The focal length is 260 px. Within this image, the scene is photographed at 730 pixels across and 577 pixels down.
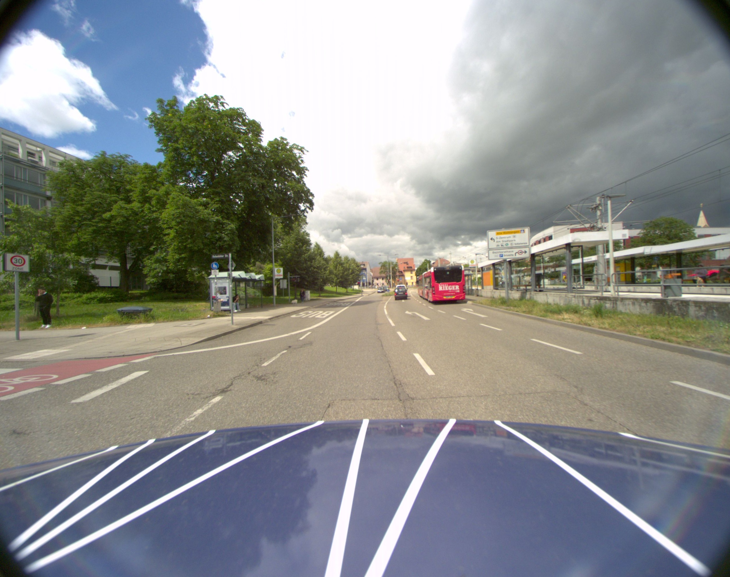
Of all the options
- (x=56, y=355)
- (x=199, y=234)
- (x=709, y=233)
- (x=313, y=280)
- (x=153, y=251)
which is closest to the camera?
(x=56, y=355)

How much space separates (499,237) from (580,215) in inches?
259

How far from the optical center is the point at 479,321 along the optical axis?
11776 millimetres

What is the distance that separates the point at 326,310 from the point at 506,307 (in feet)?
43.0

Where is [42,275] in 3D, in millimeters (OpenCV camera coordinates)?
(-16804, -829, 13298)

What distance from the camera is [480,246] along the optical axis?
55.0ft

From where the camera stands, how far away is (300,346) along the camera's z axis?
8172 mm

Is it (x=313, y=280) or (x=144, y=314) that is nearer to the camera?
(x=144, y=314)

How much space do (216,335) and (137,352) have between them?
243cm

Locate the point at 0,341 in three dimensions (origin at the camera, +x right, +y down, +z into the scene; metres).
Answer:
(-13.25, 1.83, 9.29)

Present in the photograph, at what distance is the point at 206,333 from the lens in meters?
10.2

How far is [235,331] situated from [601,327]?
41.6ft

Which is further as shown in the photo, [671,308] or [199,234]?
[199,234]

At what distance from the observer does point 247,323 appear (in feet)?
41.7

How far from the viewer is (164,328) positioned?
11.5 metres

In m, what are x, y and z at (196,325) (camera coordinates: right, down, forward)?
(-8.20, 1.63, 12.38)

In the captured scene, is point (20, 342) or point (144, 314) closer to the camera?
point (20, 342)

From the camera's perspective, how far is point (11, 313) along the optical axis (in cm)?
1636

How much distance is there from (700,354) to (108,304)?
34119mm

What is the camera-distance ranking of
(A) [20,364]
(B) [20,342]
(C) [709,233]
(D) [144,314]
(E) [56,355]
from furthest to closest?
1. (C) [709,233]
2. (D) [144,314]
3. (B) [20,342]
4. (E) [56,355]
5. (A) [20,364]

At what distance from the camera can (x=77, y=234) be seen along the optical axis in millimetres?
24099

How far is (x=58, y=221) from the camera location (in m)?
22.4

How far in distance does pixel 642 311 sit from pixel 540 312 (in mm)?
3025
